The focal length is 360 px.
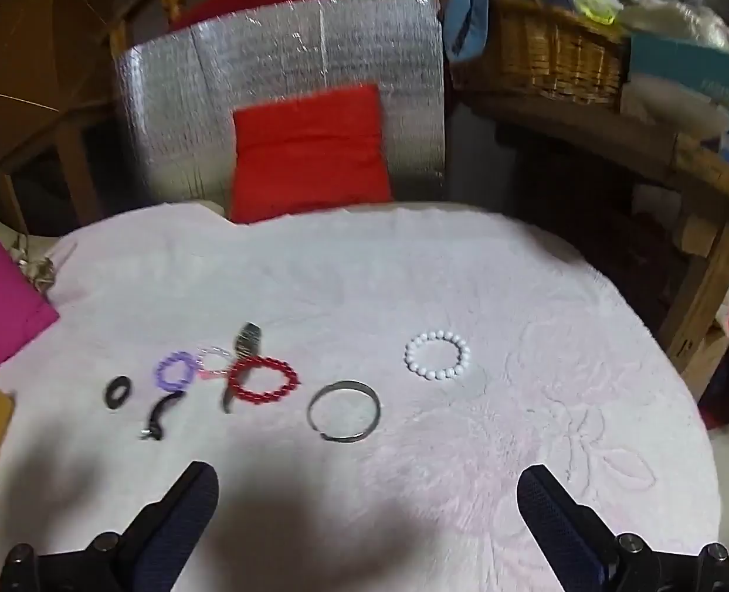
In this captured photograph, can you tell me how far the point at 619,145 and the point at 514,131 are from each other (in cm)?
69.3

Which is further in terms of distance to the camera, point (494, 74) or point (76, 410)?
point (494, 74)

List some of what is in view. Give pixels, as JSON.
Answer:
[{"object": "bangle", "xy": [343, 411]}]

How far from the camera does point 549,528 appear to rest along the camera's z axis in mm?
71

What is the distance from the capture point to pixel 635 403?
274 millimetres

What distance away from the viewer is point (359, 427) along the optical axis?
0.282 m

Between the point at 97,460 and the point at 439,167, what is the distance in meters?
1.099

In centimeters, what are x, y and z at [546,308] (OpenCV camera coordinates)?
(22.3, 0.8, 40.4)

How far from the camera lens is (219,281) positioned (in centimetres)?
52.0

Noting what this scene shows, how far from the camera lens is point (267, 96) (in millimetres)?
924

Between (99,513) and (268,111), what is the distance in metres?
0.998

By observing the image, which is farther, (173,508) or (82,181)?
(82,181)

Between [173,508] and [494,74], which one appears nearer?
[173,508]

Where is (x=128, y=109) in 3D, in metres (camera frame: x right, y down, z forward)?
(-0.744, -0.646, 0.872)

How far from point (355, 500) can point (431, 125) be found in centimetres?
102.7

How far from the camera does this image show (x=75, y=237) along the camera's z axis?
68.4 cm

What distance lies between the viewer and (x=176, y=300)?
48.8 centimetres

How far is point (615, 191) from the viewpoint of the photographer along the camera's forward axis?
0.700 metres
